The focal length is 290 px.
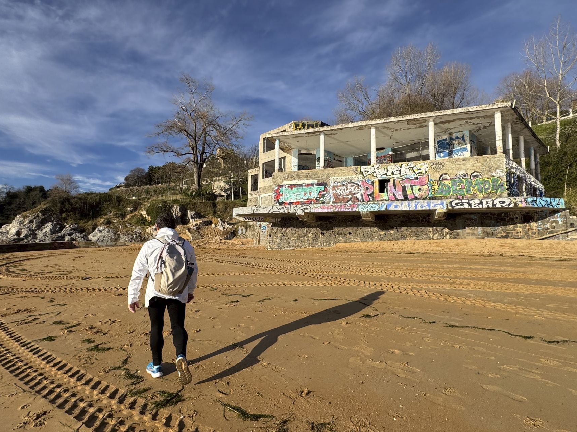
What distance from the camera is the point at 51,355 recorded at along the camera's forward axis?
12.2ft

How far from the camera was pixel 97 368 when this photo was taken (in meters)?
3.31

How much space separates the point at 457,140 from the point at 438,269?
11681 mm

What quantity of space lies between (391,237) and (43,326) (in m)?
14.2

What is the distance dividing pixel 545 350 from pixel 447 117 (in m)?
14.7

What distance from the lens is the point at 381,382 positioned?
2.69 metres

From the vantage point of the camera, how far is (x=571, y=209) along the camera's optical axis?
1437cm

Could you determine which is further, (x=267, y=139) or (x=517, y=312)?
(x=267, y=139)

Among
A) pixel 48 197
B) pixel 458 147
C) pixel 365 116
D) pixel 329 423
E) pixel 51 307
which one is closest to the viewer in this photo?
pixel 329 423

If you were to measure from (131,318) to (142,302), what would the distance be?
1372 mm

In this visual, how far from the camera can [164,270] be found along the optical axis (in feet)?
9.66

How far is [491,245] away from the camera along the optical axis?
1202 cm

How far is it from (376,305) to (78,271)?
1075 cm

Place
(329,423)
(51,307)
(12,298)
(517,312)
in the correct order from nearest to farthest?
(329,423) < (517,312) < (51,307) < (12,298)

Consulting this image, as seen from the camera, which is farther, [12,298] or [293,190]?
[293,190]

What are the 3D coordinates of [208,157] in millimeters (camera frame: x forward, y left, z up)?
(33131, 8973, 6616)

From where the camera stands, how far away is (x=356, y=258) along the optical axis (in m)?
11.8

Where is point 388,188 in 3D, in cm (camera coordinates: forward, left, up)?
(1553, -544, 147)

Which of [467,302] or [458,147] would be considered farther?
[458,147]

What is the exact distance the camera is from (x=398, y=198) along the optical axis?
1527cm

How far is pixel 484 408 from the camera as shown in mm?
2221

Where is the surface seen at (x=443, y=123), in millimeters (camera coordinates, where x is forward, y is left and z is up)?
(15612, -8494, 5106)

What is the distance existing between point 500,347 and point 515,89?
40.7 meters
